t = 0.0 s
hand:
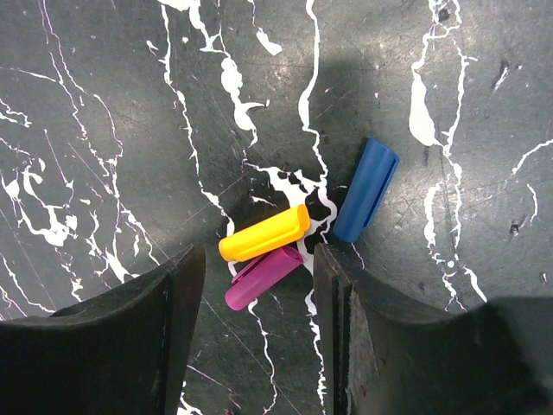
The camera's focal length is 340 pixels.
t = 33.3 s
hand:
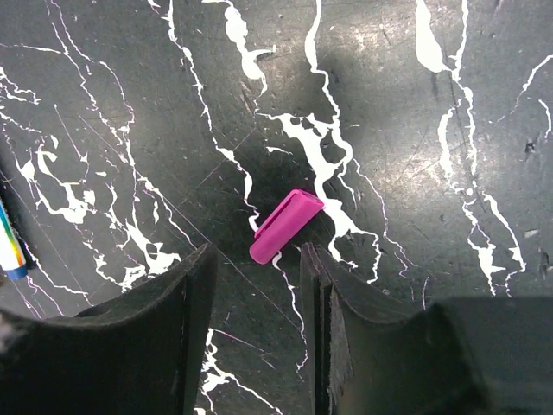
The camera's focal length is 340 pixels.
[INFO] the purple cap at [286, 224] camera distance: 6.0 inches
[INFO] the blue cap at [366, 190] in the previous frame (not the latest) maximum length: 1.6 inches
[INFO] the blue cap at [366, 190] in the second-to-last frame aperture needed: 0.6 inches
